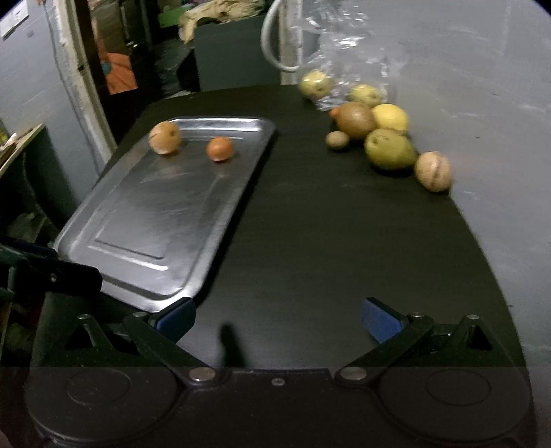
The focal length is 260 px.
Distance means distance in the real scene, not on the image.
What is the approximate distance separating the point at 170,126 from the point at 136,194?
10.5 cm

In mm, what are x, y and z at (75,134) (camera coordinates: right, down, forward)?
(-773, -391, 688)

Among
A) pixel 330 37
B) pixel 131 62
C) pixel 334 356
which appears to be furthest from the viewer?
pixel 131 62

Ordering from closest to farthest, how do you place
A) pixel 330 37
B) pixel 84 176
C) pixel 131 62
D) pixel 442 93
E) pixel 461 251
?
pixel 461 251 → pixel 442 93 → pixel 330 37 → pixel 84 176 → pixel 131 62

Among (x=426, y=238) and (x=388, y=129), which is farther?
(x=388, y=129)

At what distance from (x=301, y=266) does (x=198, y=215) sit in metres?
0.117

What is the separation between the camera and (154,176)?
0.299 meters

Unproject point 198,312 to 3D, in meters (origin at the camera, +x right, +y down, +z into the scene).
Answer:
(-0.063, 0.059, 0.190)

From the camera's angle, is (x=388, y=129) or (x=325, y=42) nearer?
(x=388, y=129)

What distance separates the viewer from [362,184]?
0.909 feet

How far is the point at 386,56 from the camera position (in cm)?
31.8

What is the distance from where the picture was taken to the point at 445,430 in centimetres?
3.1

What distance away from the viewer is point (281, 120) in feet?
1.232

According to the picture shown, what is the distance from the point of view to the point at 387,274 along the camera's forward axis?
0.206 m

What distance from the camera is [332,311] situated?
189 millimetres

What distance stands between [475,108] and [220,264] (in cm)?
30.9

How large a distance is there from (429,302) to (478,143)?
180mm

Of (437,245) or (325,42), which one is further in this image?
(325,42)

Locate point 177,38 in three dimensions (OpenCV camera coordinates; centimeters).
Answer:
(-68.1, -134.1, 124.2)

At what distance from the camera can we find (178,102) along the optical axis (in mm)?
457

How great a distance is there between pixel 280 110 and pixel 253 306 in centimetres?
34.1

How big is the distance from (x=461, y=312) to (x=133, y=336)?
0.776ft

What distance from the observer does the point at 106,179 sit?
281 millimetres
